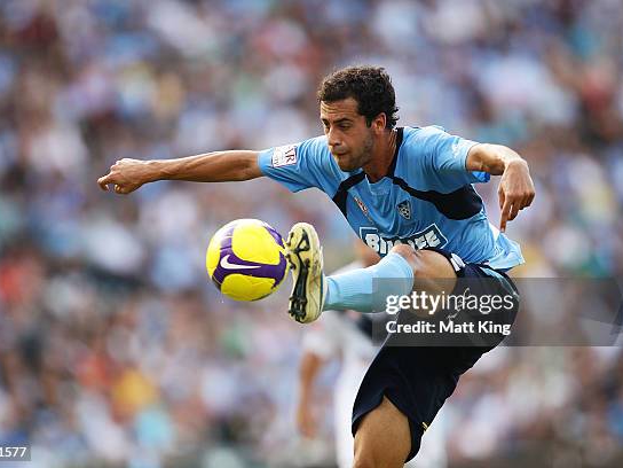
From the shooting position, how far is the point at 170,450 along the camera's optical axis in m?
19.6

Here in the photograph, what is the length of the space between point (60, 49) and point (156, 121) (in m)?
1.18

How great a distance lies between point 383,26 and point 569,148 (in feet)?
7.57

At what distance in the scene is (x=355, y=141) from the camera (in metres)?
11.1

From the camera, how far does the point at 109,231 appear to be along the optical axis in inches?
838

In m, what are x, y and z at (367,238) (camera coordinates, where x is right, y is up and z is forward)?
(0.30, -0.02, 11.97)

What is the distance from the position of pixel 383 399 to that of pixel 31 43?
1151 cm

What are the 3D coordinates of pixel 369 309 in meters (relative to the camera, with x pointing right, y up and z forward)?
(0.28, -0.36, 10.59)

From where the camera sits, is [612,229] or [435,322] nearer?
[435,322]

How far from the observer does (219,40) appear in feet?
74.5

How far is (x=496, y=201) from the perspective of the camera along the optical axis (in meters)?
21.0

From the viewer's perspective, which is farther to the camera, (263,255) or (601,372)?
(601,372)

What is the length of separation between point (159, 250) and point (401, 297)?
10582 mm

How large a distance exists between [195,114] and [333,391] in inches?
141

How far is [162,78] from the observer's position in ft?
73.2

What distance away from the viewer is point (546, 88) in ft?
74.7

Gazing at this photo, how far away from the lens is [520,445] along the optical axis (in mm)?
19908

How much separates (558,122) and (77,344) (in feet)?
18.1

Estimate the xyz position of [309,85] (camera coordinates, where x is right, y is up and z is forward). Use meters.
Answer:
(-0.02, 1.49, 22.31)

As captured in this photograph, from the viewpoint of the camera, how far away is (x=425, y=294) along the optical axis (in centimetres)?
1095

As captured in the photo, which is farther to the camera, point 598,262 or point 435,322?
point 598,262
